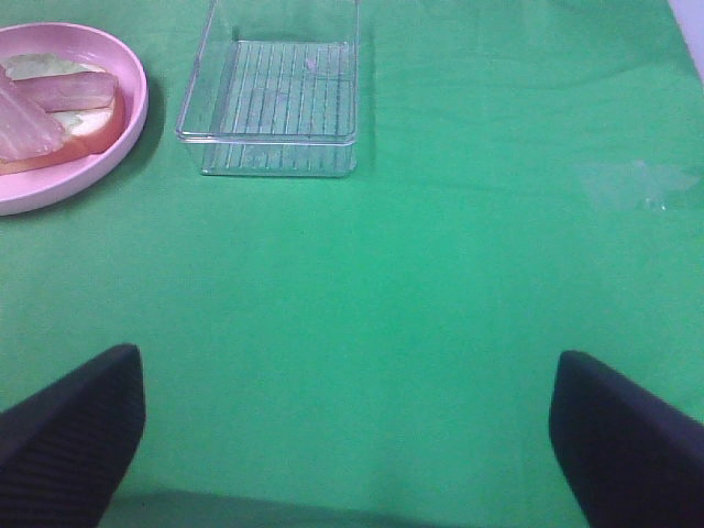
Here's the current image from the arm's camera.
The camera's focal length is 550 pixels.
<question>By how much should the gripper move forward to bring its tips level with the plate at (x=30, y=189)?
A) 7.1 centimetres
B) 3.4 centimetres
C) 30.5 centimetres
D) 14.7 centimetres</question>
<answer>C</answer>
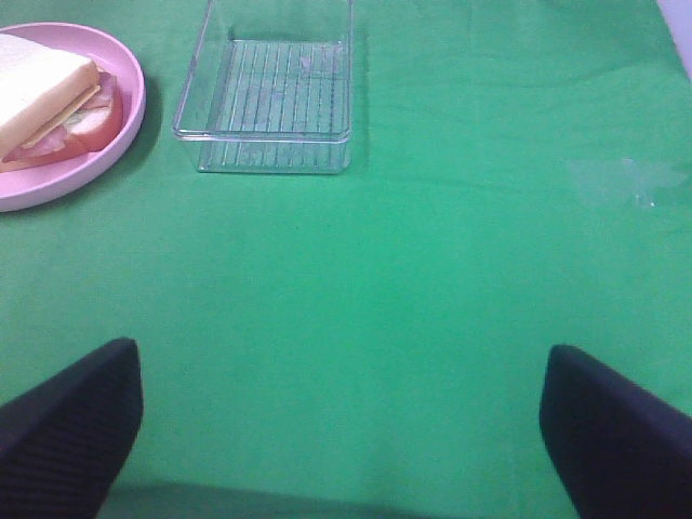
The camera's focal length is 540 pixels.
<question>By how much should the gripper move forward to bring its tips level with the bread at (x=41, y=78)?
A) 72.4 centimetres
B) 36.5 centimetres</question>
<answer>B</answer>
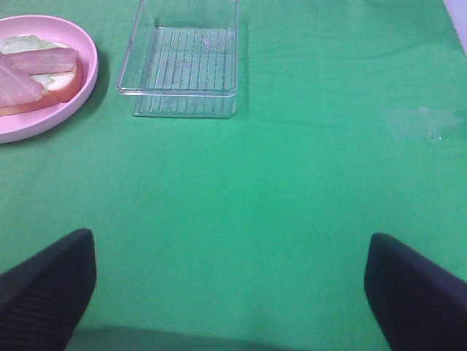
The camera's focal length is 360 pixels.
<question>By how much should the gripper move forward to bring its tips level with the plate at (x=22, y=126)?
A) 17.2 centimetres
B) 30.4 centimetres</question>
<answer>B</answer>
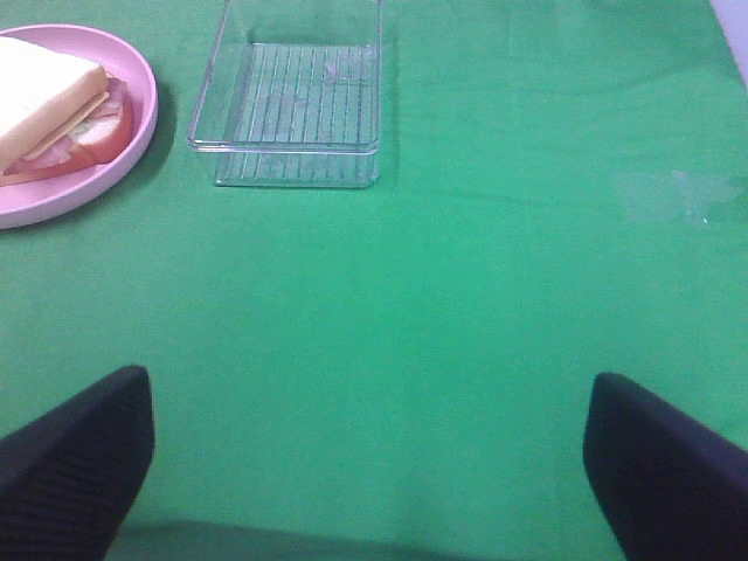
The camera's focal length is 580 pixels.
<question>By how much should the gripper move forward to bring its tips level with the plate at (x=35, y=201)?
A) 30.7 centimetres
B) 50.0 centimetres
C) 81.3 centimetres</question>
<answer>A</answer>
